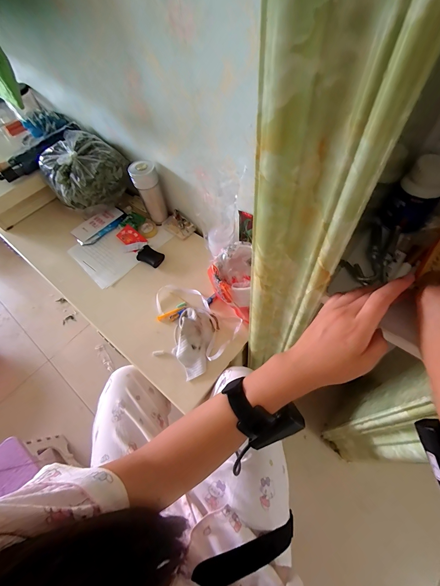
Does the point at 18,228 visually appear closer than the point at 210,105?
No

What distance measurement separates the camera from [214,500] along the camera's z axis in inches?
18.05

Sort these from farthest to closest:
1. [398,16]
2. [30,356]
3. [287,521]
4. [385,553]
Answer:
[30,356] > [385,553] > [287,521] > [398,16]

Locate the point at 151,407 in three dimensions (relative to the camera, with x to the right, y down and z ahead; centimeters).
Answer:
(-15.9, 26.4, 61.4)

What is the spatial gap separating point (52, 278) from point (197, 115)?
620mm

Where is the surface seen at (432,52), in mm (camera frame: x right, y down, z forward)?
(103, -117, 128)

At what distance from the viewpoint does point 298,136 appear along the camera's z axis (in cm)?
19.2

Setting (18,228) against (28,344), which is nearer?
(18,228)

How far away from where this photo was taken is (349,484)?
75.6 centimetres

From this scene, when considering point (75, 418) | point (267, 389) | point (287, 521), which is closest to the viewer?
point (267, 389)

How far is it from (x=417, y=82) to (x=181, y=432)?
35.1 cm

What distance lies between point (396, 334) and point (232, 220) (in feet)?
1.40

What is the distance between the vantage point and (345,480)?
76.3cm

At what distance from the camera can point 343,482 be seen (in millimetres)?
764

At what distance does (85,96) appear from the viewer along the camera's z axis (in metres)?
0.88

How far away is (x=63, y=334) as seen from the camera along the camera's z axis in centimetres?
101.0

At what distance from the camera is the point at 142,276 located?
766mm

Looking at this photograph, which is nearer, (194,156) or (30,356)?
(194,156)

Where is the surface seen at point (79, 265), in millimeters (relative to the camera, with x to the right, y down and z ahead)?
(-416, -83, 789)

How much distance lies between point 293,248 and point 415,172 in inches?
7.13

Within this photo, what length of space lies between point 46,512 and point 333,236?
1.080 feet

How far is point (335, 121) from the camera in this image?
17.7 centimetres

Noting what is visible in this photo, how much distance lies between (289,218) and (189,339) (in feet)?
1.35
